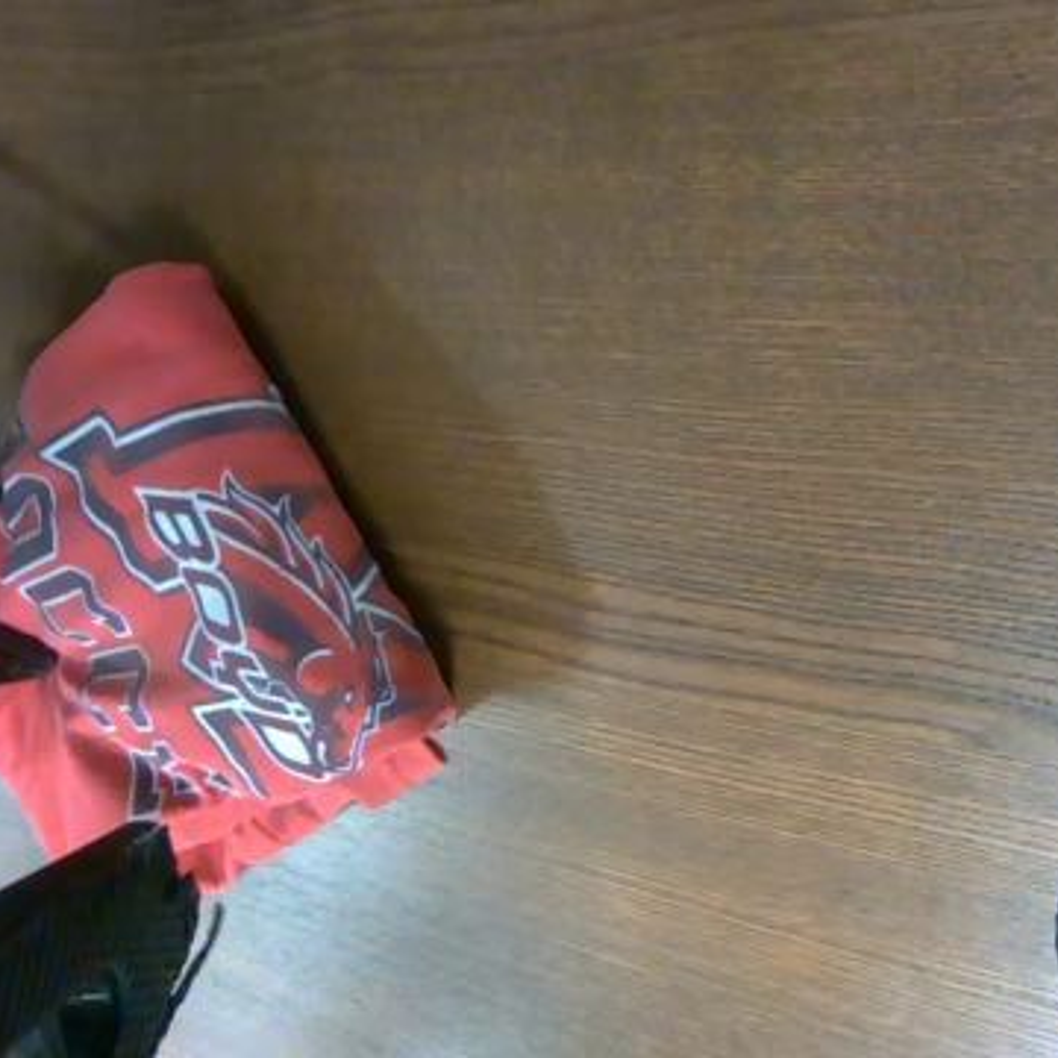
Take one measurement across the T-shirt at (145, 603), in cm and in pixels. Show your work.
Real size ≈ 16.6 cm
Opposite edges: (24, 398), (287, 844)
Size in pixels = sqrt((287 - 24)^2 + (844 - 398)^2) = 518 px
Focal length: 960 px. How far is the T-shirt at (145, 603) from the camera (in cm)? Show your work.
Distance = focal length * real size / size in pixels = 960 * 16.6 / 518 = 30.8 cm
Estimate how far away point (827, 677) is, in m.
0.26
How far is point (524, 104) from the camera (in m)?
0.25
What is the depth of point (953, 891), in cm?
25.9
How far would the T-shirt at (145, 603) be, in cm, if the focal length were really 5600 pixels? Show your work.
Distance = focal length * real size / size in pixels = 5600 * 16.6 / 518 = 179.5 cm
